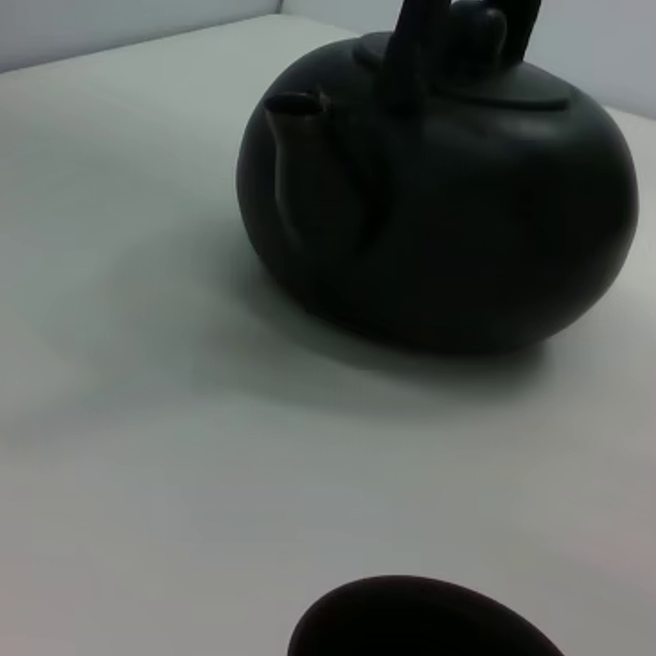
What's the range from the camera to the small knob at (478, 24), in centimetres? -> Around 35.1 centimetres.
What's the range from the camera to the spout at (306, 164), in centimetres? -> Around 30.3 centimetres.
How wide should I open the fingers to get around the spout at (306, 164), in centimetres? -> roughly 2.0 centimetres
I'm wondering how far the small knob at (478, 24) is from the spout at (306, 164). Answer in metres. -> It's about 0.090 metres.
